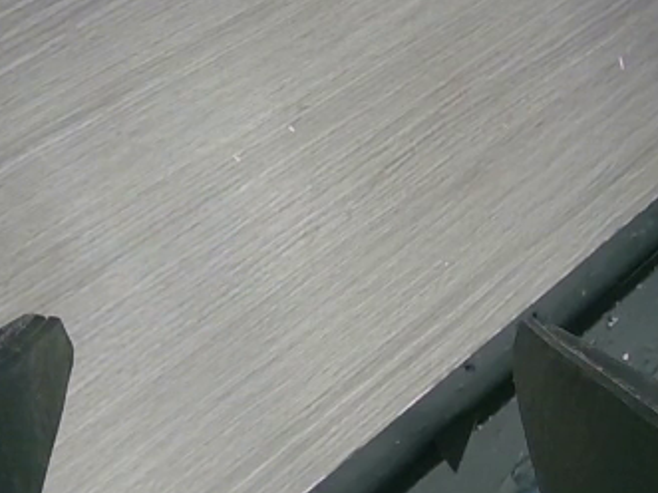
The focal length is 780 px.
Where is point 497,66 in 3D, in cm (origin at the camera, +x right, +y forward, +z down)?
(10.1, 47.1, -10.8)

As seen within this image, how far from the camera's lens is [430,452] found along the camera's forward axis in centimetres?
47.2

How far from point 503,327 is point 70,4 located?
0.306m

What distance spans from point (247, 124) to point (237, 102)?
0.039 ft

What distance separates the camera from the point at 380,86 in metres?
0.431

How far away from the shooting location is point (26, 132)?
1.122 feet

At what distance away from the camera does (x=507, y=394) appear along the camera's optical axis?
0.494 metres

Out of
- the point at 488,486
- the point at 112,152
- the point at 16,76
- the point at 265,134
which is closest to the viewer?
the point at 16,76

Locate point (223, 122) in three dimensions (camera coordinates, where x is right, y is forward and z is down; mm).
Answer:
(-53, 388, -62)

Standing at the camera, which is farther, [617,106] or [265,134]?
[617,106]

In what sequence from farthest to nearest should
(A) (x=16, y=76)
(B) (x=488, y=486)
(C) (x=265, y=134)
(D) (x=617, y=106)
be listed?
(D) (x=617, y=106)
(B) (x=488, y=486)
(C) (x=265, y=134)
(A) (x=16, y=76)

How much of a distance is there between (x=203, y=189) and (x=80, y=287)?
2.97 inches

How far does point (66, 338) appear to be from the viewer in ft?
0.498

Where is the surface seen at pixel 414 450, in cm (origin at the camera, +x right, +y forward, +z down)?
(5.1, 47.2, 12.2)

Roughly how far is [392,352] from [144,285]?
149 mm

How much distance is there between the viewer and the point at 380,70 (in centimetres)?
43.1

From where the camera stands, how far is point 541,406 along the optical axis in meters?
0.134

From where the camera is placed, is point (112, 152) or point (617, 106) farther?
point (617, 106)

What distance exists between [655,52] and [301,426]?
13.85 inches

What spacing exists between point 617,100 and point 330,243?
0.774ft

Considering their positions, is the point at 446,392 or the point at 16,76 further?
the point at 446,392

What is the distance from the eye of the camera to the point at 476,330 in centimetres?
47.2

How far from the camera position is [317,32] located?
0.410 metres
